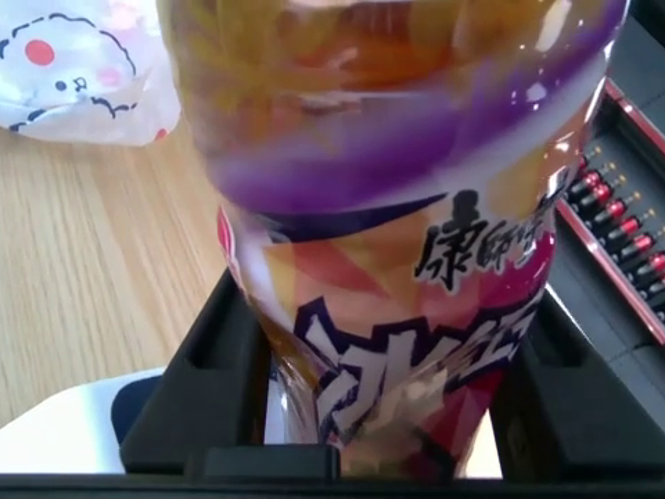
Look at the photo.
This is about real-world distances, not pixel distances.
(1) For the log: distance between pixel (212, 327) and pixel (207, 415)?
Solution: 2.1 centimetres
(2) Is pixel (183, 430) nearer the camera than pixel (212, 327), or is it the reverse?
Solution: Pixel (183, 430)
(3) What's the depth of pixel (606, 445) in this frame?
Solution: 6.5 centimetres
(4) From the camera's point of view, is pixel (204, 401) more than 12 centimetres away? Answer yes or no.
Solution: No
